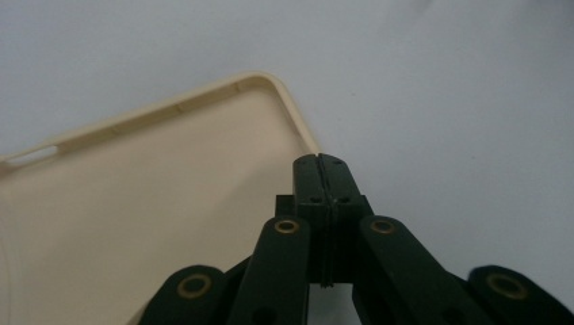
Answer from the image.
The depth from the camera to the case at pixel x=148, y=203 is 10.0 centimetres.
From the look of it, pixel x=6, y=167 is 10.2 centimetres from the camera.
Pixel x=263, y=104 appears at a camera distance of 12.2 centimetres.
